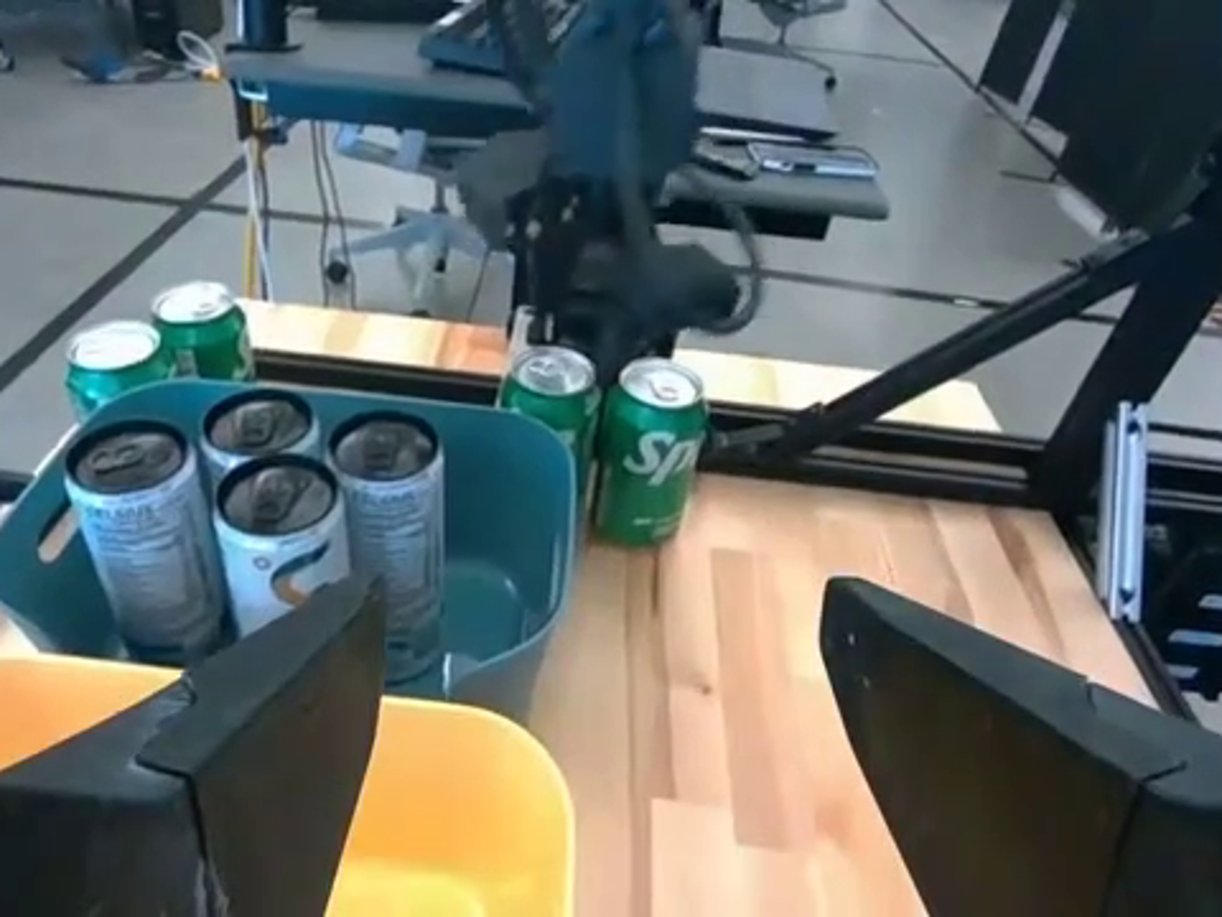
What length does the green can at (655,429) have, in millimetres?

129

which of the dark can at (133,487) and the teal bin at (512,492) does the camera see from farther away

teal bin

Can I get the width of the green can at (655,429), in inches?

2.4

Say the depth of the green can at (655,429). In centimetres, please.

51.2

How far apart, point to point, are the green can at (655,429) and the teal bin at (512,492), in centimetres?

9.7

